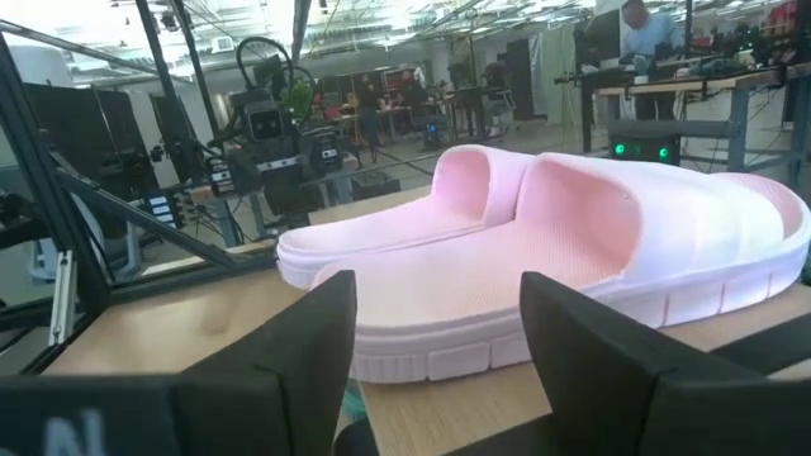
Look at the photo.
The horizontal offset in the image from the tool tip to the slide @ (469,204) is 3 centimetres to the right.
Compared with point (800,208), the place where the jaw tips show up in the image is lower.
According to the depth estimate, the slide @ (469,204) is 27 centimetres from the camera.
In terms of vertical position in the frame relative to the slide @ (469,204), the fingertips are further down.
